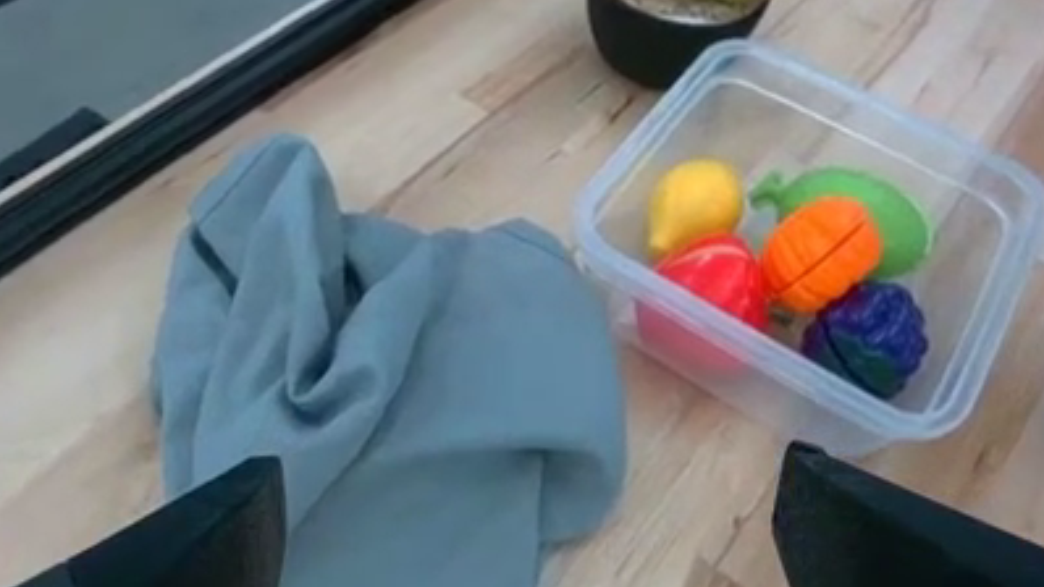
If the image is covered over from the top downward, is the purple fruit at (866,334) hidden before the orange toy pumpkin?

no

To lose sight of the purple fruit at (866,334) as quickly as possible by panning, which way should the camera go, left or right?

left

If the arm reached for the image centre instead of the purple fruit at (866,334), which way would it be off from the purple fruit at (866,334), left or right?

left

